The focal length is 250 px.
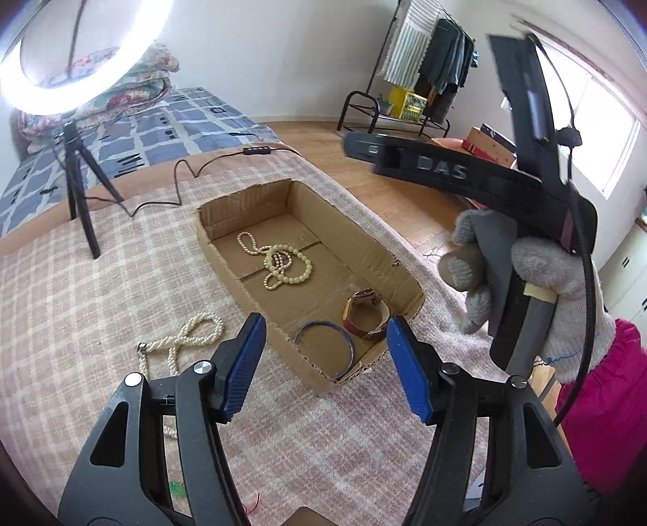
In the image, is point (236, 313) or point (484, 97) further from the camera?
point (484, 97)

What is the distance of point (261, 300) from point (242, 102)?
5.445ft

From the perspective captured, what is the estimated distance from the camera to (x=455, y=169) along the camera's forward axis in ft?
0.308

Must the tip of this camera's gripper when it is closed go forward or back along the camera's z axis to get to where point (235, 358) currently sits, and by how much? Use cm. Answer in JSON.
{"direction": "back", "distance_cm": 5.1}

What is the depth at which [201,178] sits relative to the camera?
0.427 m

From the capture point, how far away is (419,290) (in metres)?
0.286

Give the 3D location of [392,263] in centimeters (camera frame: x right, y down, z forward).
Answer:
(8.8, 1.0, 31.3)

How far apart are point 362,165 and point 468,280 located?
146.2 cm

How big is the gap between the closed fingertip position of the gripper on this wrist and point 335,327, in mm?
158

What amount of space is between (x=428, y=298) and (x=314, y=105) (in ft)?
6.447

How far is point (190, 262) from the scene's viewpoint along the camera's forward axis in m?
0.297

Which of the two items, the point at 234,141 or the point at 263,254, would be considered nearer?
the point at 263,254

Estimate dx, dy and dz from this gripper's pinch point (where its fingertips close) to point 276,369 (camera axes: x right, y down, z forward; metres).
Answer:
(-0.050, 0.084, 0.106)

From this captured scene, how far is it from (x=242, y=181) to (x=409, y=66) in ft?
6.442

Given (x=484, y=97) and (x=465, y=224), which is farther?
(x=484, y=97)

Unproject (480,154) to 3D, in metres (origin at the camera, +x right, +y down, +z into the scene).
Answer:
(1.149, -0.741, 1.468)

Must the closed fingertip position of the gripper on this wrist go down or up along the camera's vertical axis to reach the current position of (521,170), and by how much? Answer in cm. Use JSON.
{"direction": "up", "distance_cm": 7.6}

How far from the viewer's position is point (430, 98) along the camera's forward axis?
1.920 metres

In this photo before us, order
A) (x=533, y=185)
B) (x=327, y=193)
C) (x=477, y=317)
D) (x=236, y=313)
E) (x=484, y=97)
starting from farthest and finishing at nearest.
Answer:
(x=484, y=97)
(x=327, y=193)
(x=236, y=313)
(x=477, y=317)
(x=533, y=185)

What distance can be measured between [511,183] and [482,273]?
7.5 centimetres

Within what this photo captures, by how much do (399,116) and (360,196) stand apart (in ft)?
3.997

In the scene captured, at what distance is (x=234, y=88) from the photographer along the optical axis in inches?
51.24

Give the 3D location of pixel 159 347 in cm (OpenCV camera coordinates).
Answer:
(-17.2, 9.6, 20.5)

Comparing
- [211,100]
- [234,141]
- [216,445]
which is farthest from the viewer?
[211,100]

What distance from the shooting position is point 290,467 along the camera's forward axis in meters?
0.168

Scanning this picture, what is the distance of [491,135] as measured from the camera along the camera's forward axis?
139.2 centimetres

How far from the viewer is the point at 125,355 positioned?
7.38 inches
